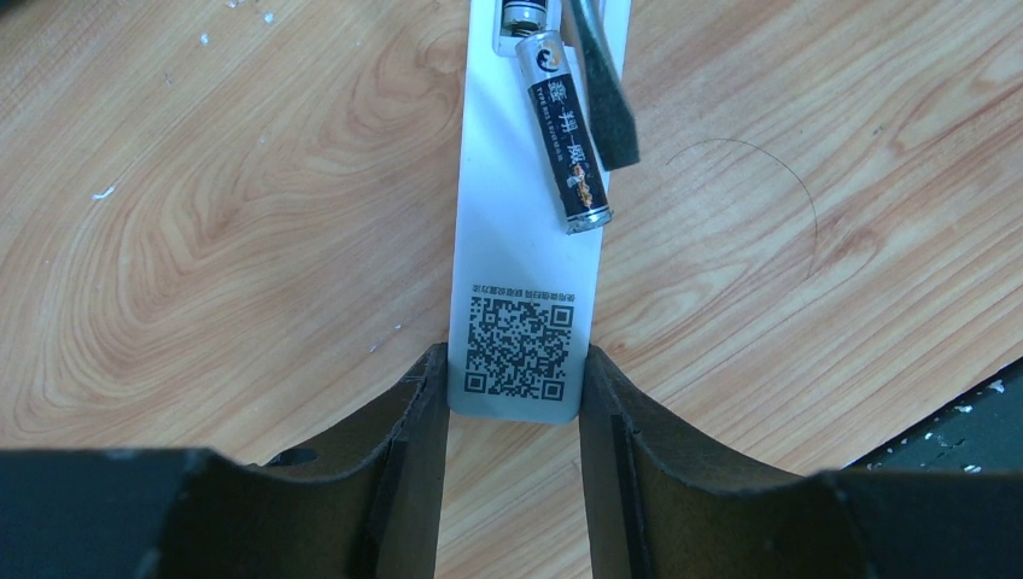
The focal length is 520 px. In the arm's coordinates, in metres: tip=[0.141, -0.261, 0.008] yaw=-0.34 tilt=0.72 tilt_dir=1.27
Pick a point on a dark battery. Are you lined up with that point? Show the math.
Dark battery: pixel (542, 47)
Going straight down, the gripper lands at: (515, 355)
Gap right in the picture ≈ 0.006 m
Gap up in the picture ≈ 0.076 m
Picture right, in the arm's axes = (cos(yaw), sin(yaw)) = (cos(-0.34), sin(-0.34)) = (0.943, -0.333)
Picture up, in the arm's axes = (-sin(yaw), cos(yaw)) = (0.333, 0.943)
Move = gap right × picture right + gap up × picture up = 0.006 × (0.943, -0.333) + 0.076 × (0.333, 0.943) = (0.031, 0.070) m
Goal = tip + move = (0.141, -0.261) + (0.031, 0.070) = (0.172, -0.191) m
Length of the move = √(0.031² + 0.070²) = 0.077 m
Lined up (within 0.02 m)? 0.077 ≥ 0.02, so no
